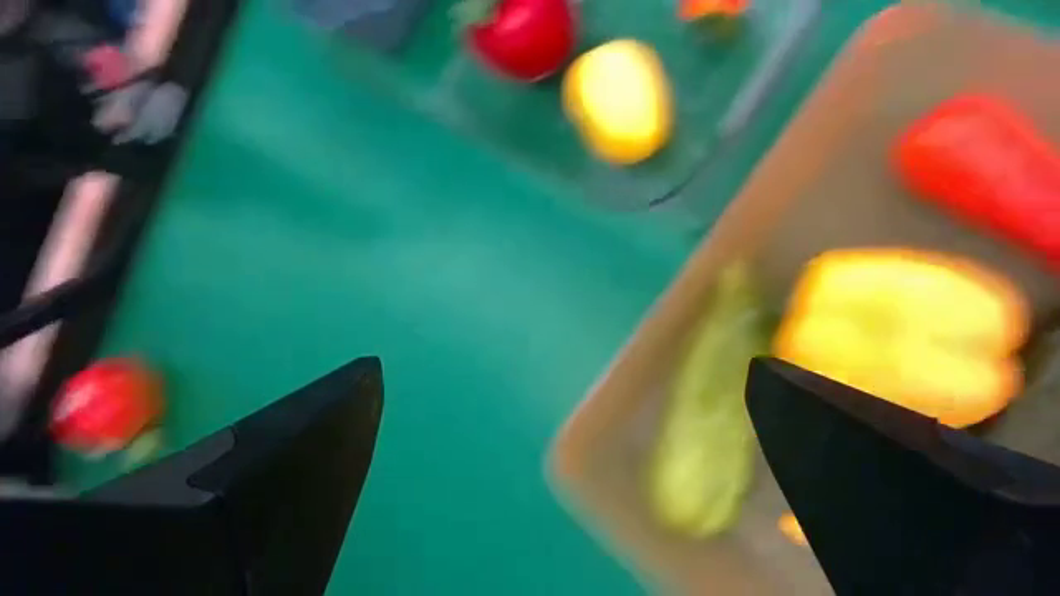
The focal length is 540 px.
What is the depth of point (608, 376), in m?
0.253
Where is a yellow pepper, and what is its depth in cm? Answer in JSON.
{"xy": [903, 331], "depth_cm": 19.7}
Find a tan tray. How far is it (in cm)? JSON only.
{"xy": [828, 166], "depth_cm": 27.1}
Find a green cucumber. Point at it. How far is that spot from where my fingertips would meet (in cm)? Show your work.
Where the fingertips would meet: pixel (579, 387), depth ≈ 10.9 cm
Green cucumber: pixel (704, 424), depth ≈ 24.3 cm
Ahead = object depth − fingertip depth = 24.3 − 10.9 = 13.4 cm
Right of the fingertips ≈ 7.0 cm
Down from the fingertips ≈ 4.0 cm
Distance = √(ahead² + right² + down²) = √(13.4² + 7.0² + 4.0²) = 15.6 cm
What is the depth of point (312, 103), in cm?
47.1
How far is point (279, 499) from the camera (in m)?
0.068
